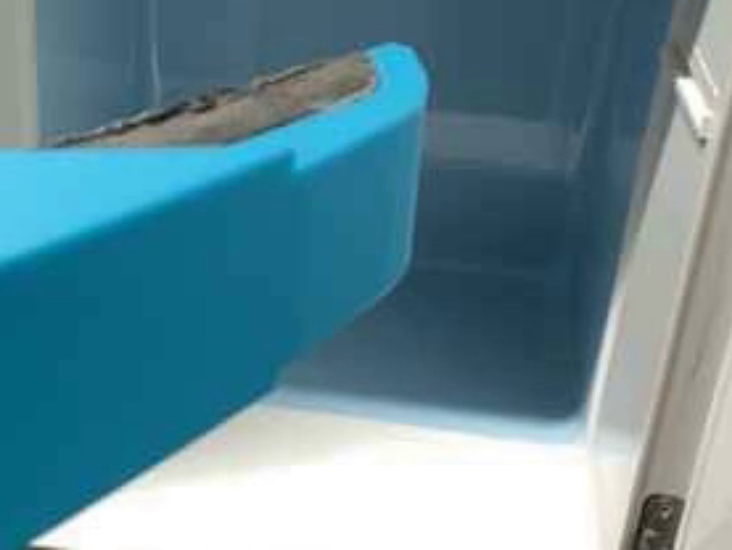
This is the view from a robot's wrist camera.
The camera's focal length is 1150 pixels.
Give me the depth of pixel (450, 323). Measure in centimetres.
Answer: Roughly 48.2 cm.
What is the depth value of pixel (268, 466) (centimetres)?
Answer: Close to 39.9 cm.
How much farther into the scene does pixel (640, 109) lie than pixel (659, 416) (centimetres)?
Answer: It's 6.6 cm deeper.
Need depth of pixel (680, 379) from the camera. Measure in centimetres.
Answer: I'd estimate 31.1 cm.
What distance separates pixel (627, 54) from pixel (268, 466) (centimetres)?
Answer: Around 20.5 cm.
